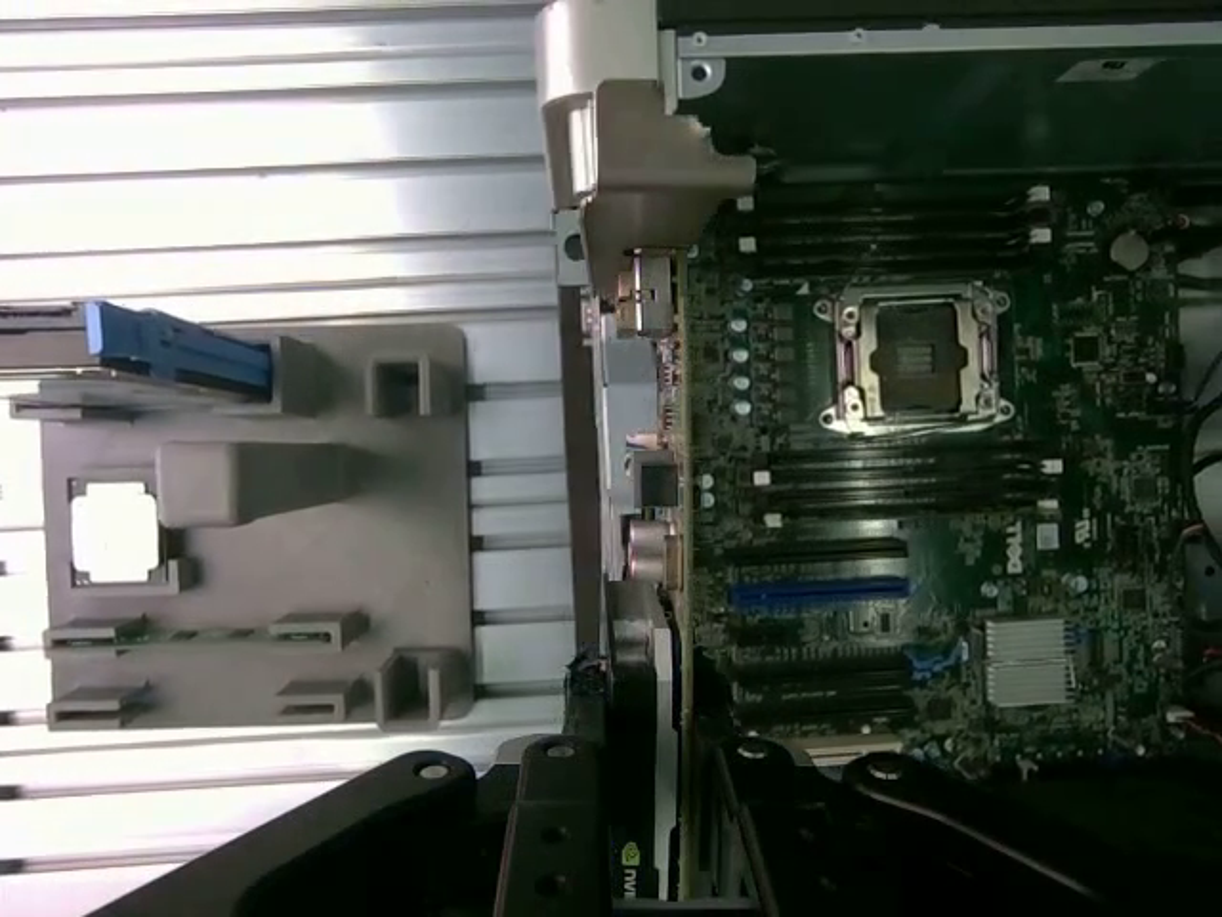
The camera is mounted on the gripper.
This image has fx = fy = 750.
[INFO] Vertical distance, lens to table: 39.9 cm.
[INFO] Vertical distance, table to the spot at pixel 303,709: 2.5 cm.
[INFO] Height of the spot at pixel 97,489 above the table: 2.3 cm.
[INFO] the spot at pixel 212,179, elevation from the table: 0.0 cm.
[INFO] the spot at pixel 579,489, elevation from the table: 1.5 cm.
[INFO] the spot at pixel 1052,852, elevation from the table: 31.9 cm.
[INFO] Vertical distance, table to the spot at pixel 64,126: 0.0 cm.
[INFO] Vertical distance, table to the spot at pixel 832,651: 1.5 cm.
